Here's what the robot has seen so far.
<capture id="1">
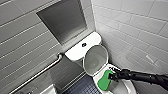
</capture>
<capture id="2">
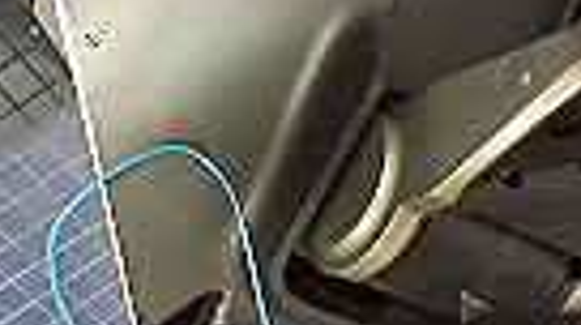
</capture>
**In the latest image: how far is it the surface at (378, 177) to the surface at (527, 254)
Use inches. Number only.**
4.4

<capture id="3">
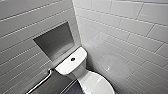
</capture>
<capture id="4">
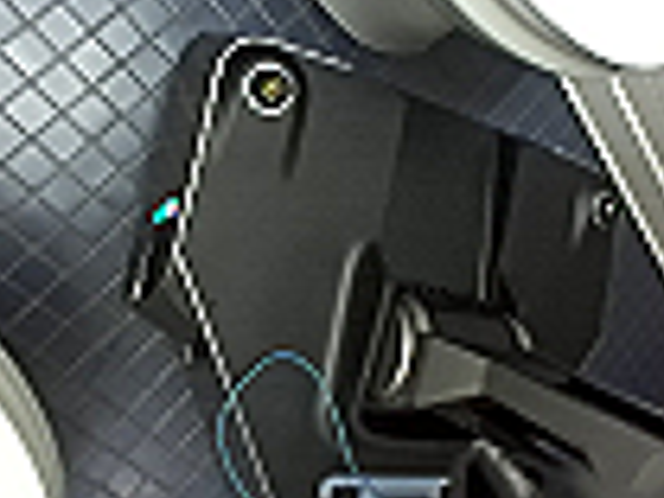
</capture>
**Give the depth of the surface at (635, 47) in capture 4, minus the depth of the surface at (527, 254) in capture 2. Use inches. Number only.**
12.5

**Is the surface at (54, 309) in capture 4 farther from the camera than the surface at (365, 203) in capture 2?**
Yes

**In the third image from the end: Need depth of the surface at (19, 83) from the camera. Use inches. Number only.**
20.1

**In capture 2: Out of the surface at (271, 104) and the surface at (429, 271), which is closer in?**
surface at (429, 271)

